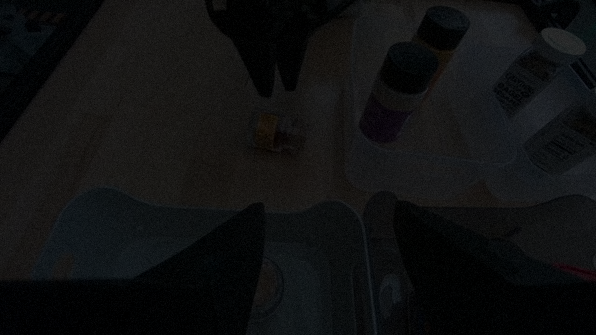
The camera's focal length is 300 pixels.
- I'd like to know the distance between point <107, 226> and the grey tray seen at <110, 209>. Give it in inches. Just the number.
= 0.7
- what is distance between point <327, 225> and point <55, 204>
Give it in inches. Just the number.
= 10.1
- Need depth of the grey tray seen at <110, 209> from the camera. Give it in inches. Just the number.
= 8.8
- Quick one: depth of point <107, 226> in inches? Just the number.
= 9.1
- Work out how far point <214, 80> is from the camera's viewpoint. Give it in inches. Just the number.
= 15.8
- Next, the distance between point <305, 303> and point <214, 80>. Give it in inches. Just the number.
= 11.7
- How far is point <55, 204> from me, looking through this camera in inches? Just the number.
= 11.1
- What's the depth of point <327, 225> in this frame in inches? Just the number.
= 9.6
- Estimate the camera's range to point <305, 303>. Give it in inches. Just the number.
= 9.9
